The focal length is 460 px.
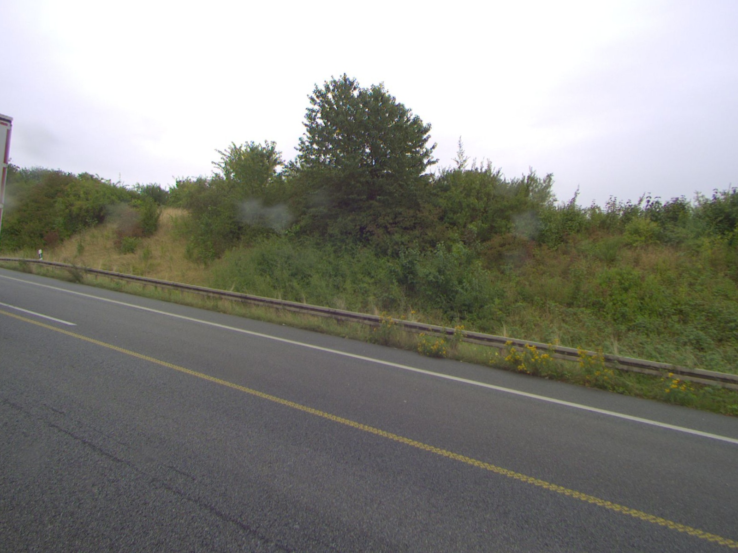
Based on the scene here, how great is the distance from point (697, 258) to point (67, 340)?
19.7 metres

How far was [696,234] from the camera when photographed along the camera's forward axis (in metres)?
18.0

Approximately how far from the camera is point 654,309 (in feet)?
49.6

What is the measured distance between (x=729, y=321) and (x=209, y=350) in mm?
14977

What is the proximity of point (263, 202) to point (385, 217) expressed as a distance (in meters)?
9.52

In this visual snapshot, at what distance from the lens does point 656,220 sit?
19.6m

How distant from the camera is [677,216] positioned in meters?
19.8

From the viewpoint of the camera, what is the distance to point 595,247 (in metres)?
19.2

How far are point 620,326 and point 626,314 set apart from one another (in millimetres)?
626

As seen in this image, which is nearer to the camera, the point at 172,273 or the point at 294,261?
the point at 294,261

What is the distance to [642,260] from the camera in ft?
59.8

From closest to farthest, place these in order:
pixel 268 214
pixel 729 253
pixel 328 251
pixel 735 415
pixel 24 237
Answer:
pixel 735 415, pixel 729 253, pixel 328 251, pixel 268 214, pixel 24 237

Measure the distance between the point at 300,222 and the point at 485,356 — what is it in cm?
1446

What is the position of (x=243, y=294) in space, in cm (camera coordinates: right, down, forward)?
(-470, 66, 1677)

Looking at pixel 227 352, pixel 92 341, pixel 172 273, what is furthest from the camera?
pixel 172 273

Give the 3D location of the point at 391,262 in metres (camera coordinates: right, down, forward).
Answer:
(0.99, -0.59, 20.94)

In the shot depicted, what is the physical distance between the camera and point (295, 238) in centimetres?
2283

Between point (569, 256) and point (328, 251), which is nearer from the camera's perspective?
point (569, 256)

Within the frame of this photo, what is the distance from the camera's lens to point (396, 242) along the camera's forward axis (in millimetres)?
21506

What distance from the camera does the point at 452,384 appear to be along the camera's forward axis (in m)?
8.51

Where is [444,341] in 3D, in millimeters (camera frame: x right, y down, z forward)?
(1946, 1624, 11802)

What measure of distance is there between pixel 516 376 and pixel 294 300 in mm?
9984

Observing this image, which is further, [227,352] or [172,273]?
[172,273]
